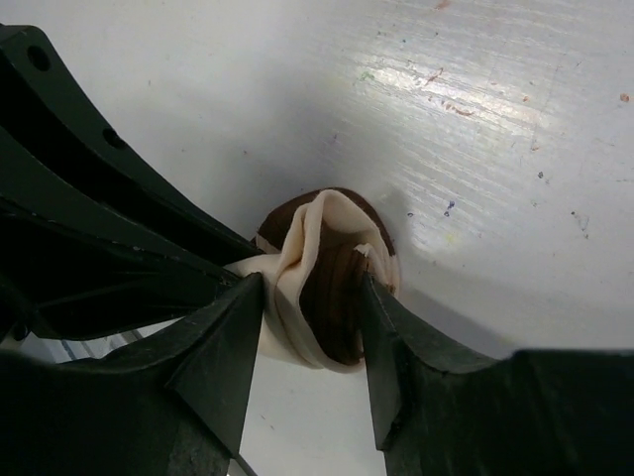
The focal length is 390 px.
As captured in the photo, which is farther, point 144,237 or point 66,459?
point 144,237

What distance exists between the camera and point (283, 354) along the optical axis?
0.496 ft

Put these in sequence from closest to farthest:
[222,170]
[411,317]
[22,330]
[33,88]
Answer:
[411,317], [33,88], [22,330], [222,170]

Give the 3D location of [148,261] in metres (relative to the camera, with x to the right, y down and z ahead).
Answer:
(-0.063, 0.009, 0.138)

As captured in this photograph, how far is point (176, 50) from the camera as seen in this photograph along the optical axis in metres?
0.245

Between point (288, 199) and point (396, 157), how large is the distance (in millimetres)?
61

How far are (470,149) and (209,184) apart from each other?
150mm

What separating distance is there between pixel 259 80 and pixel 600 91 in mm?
153

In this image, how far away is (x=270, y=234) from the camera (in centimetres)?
18.2

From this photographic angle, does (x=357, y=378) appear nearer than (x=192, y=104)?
Yes

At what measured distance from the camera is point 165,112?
0.834 ft

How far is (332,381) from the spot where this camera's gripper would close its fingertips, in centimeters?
6.3

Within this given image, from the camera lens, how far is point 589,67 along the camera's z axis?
0.406 ft

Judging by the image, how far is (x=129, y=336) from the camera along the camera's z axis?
29.0cm

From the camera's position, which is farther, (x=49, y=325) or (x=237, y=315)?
(x=49, y=325)

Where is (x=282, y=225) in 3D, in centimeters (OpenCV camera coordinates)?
(-1.9, -0.5, 17.7)

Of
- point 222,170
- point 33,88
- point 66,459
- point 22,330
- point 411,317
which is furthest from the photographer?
point 222,170

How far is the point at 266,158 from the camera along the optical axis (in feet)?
0.671

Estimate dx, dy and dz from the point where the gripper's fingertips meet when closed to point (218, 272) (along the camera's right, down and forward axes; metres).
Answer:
(-0.036, -0.004, 0.001)

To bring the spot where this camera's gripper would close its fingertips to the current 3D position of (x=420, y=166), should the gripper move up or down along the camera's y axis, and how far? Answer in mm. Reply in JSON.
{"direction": "up", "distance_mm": 47}

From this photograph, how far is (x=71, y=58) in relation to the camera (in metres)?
0.330

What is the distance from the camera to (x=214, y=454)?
86 millimetres

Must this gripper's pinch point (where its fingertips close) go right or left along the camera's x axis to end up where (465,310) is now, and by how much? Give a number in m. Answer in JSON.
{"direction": "right", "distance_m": 0.059}

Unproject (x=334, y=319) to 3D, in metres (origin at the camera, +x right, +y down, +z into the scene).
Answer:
(0.003, 0.031, 0.145)

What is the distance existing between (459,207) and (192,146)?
16.7cm

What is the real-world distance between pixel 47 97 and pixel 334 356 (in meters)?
0.132

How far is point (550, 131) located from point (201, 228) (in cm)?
13.2
